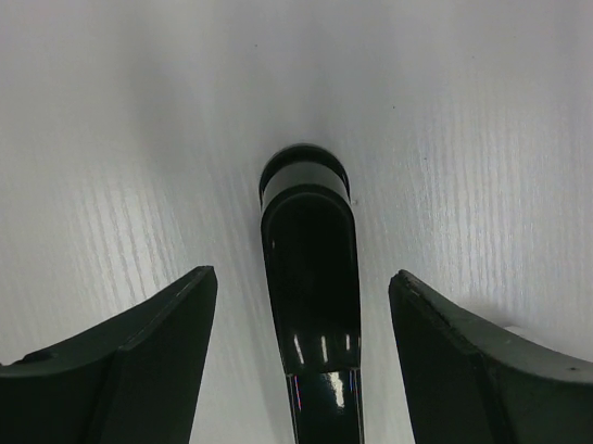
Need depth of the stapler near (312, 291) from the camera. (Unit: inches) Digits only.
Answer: 5.0
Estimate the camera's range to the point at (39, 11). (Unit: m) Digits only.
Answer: 0.163
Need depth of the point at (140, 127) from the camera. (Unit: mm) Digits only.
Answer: 171
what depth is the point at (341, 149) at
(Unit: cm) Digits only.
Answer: 17.2
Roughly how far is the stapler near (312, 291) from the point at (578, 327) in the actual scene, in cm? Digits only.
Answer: 13.7
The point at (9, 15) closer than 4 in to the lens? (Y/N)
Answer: N.
